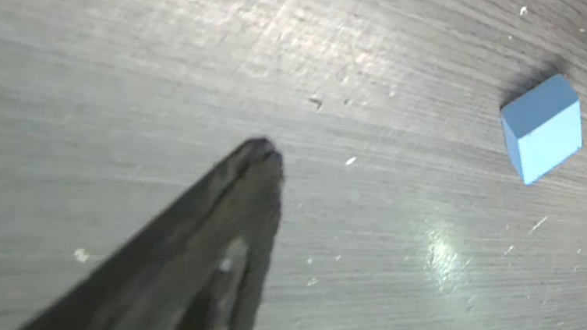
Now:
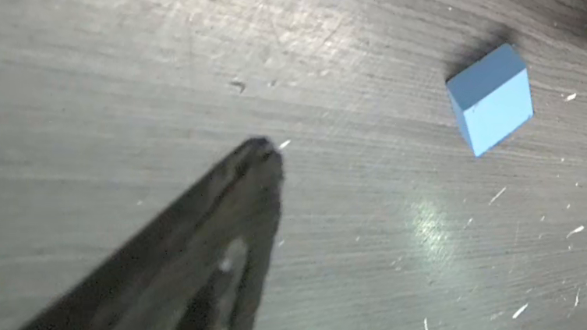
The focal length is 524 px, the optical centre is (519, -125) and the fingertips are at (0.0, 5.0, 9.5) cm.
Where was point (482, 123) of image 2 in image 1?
[533, 153]
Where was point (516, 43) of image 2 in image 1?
[568, 73]
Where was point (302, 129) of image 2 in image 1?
[367, 148]
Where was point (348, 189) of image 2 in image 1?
[402, 208]
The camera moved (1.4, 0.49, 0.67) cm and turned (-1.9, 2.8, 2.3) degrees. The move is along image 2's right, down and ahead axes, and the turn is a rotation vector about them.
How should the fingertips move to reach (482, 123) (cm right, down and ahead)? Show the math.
Match in image 1: (533, 153)
Lens distortion: small
Without the rotation = (533, 153) rotated by (1.9, -2.8, -2.3) degrees = (518, 131)
Disparity in x = 518 − 482 = 36 px
Pixels from centre = 518 − 519 = -1 px
Depth = (focal length × move right − pixels from centre × move ahead) ÷ disparity = (524 × 1.4 − (-1) × 0.67) ÷ 36 = (733.6 − (-0.67)) ÷ 36 = 734.27 ÷ 36 = 20.4 cm
Right of the camera ≈ -1.5 cm
Down from the camera ≈ 9.1 cm
Offset = (right, down, depth) − fingertips = (-1.5, 9.1, 20.4) − (0.0, 5.0, 9.5) = (-1.5, 4.1, 10.9) cm
Between the fingers? no
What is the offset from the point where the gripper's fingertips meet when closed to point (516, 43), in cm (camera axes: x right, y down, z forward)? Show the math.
Match in image 1: (568, 73)
Lens distortion: small
Without the rotation = (568, 73) rotated by (1.9, -2.8, -2.3) degrees = (549, 51)
Disparity in x = 549 − 516 = 33 px
Pixels from centre = 549 − 519 = 30 px
Depth = (focal length × move right − pixels from centre × move ahead) ÷ disparity = (524 × 1.4 − 30 × 0.67) ÷ 33 = (733.6 − 20.1) ÷ 33 = 713.5 ÷ 33 = 21.6 cm
Right of the camera ≈ -0.1 cm
Down from the camera ≈ 6.5 cm
Offset = (right, down, depth) − fingertips = (-0.1, 6.5, 21.6) − (0.0, 5.0, 9.5) = (-0.1, 1.5, 12.1) cm
Between the fingers? no
